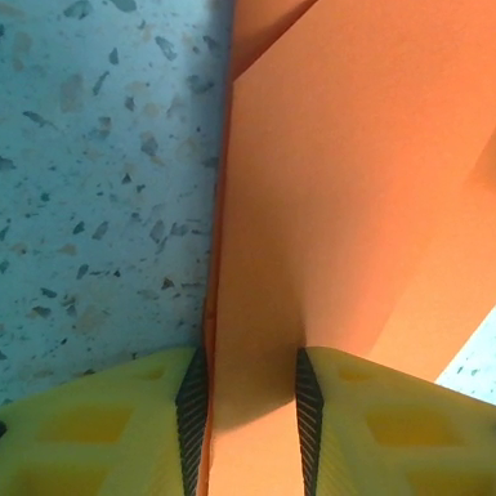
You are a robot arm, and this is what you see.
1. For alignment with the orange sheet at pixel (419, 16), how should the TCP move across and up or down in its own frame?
right 2.8 centimetres / up 6.0 centimetres
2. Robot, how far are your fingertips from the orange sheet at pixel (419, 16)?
7.0 centimetres
